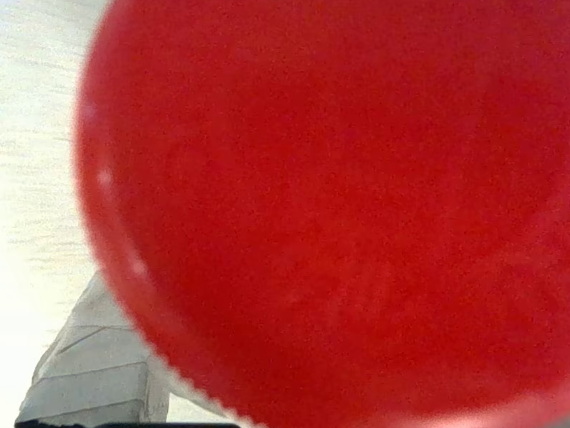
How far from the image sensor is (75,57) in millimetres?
253

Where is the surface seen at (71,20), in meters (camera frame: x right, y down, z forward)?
(-0.123, -0.111, 0.255)

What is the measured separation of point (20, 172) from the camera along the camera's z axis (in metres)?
0.24

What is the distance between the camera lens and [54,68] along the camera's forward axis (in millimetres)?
250

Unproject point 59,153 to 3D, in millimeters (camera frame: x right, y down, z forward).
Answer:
(-125, -34, 244)

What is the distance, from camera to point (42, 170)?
241 mm

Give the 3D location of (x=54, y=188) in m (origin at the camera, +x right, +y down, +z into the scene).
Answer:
(-0.126, -0.014, 0.241)

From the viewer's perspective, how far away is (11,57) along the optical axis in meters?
0.25

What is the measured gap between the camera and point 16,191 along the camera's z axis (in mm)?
238

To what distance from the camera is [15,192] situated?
238 mm

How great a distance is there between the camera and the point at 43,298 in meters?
0.23

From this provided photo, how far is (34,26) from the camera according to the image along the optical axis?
25.1 cm
